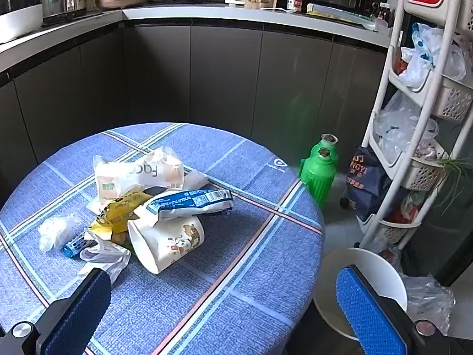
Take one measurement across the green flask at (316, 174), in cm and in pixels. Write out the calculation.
Physical span ≈ 12.6 cm
Endpoints: (302, 169), (333, 180)
Span in pixels = √((333 − 302)² + (180 − 169)²) = 33 px
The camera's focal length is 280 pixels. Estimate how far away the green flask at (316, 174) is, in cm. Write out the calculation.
Distance = focal length × physical span / span in pixels = 280 × 12.6 / 33 = 106.9 cm
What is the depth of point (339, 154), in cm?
134.9
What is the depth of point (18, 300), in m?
0.282
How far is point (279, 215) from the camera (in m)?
0.436
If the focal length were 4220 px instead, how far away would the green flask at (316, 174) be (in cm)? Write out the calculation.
Distance = focal length × physical span / span in pixels = 4220 × 12.6 / 33 = 1611.3 cm
